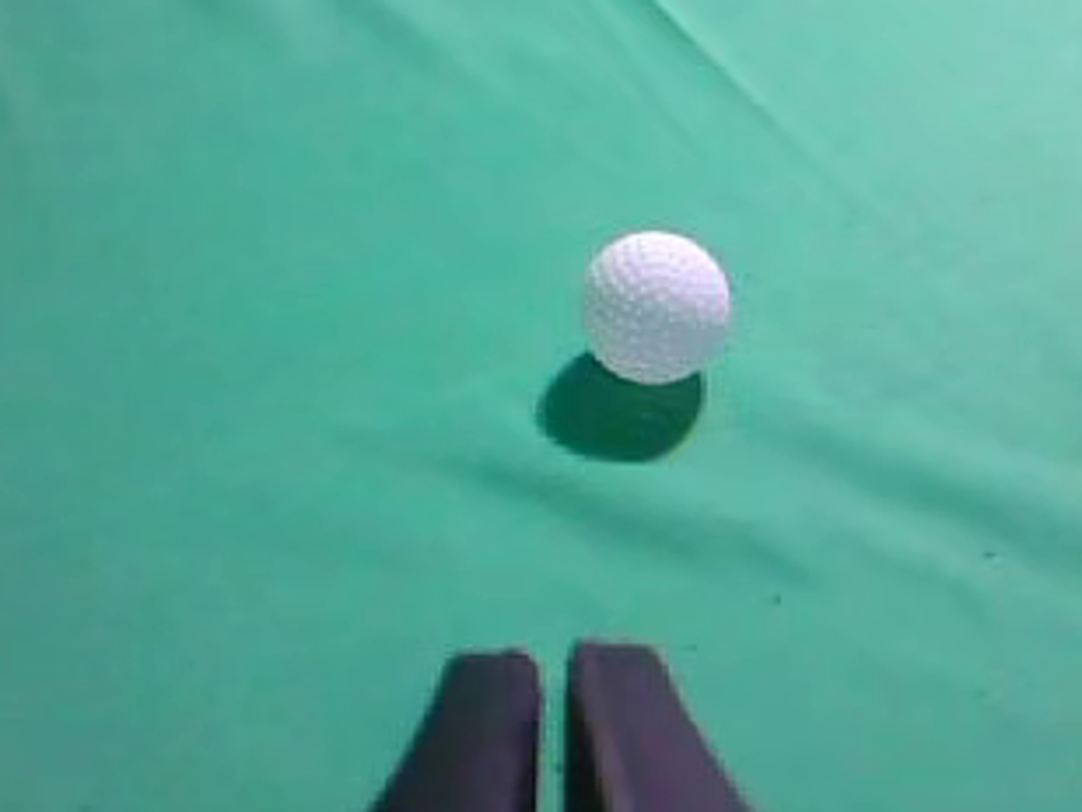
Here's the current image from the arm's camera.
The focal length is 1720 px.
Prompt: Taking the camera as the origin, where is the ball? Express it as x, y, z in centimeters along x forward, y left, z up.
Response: (43.9, -3.3, 0.8)

